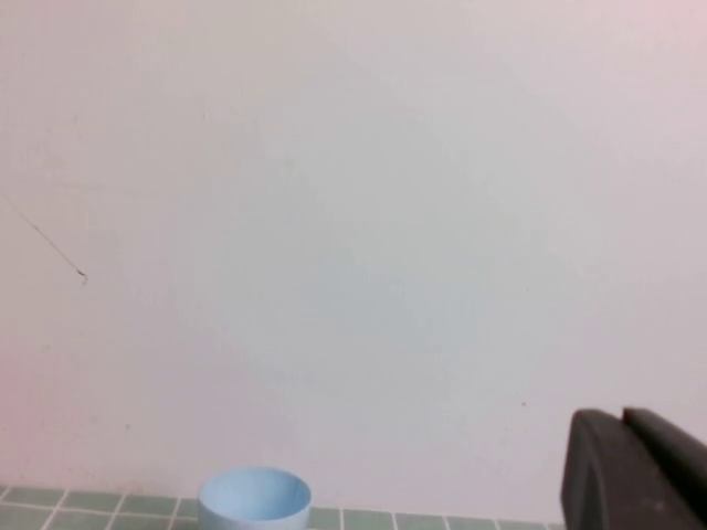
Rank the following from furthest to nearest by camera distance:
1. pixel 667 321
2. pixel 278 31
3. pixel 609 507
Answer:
1. pixel 667 321
2. pixel 278 31
3. pixel 609 507

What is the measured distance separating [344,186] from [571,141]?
19.8cm

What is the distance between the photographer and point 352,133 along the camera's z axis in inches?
22.02

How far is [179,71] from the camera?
0.541 metres

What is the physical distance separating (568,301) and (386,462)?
0.726ft

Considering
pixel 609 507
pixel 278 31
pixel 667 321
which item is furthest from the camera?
pixel 667 321

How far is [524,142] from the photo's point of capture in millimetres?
571

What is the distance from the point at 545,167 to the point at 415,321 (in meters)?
0.174

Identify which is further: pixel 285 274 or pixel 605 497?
pixel 285 274

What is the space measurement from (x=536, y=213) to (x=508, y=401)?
17.4cm

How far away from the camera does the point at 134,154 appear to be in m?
0.551

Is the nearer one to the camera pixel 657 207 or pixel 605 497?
pixel 605 497

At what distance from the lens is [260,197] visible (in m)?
0.564

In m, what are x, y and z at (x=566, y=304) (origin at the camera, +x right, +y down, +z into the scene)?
(0.198, 0.028, 0.602)

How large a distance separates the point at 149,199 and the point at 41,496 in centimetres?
27.2

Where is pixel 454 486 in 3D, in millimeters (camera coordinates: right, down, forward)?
(103, 201, 629)

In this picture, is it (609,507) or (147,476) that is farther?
(147,476)

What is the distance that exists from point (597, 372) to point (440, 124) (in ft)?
0.885

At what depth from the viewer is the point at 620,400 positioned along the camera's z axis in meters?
0.623

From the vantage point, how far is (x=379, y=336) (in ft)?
1.951

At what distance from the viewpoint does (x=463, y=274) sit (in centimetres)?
58.9

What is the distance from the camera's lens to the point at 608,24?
1.830ft

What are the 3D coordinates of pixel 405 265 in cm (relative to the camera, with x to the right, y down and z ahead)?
(5.4, -0.6, 58.4)
